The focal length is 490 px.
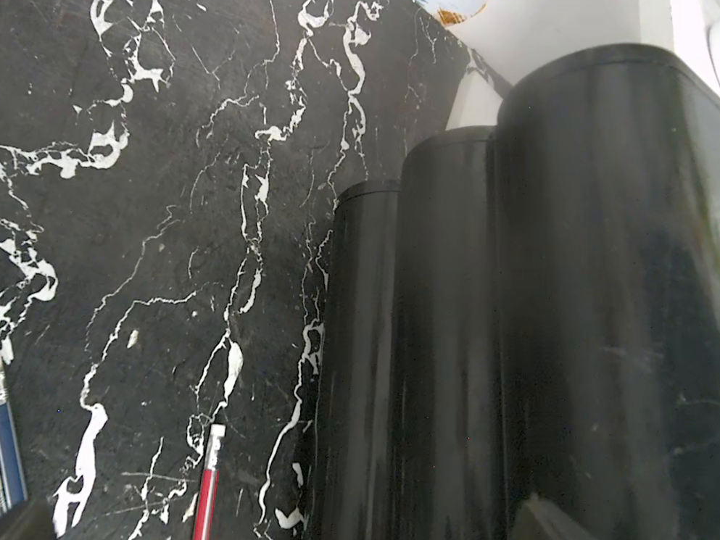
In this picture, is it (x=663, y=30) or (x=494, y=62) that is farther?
(x=494, y=62)

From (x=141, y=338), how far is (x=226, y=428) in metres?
0.060

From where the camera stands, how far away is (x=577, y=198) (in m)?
0.173

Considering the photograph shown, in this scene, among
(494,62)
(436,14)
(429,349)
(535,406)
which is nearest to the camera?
(535,406)

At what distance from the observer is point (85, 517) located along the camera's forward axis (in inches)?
7.58

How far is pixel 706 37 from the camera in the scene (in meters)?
0.324

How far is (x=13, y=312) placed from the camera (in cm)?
19.0

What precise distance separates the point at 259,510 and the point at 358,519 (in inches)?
2.30

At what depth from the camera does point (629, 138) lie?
172mm

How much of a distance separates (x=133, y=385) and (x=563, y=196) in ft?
0.633

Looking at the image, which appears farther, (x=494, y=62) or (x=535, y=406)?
(x=494, y=62)

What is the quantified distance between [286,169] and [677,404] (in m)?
0.224

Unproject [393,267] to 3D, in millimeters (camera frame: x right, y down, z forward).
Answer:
(14, -2, 245)

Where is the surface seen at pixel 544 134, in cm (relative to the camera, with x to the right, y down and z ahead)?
(6.5, -4.6, 18.7)

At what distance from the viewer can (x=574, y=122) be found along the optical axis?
0.591 ft

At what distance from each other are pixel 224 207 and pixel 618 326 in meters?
0.194

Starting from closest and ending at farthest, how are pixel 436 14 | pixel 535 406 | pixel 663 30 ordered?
pixel 535 406 → pixel 663 30 → pixel 436 14

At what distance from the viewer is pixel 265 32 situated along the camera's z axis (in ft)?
1.039

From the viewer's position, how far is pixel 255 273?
0.270 meters

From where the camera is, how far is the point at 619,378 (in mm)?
152

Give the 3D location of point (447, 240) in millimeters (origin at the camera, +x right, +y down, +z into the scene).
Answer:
(35, -12, 213)

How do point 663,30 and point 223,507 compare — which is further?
point 663,30

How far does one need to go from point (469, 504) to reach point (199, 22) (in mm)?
279
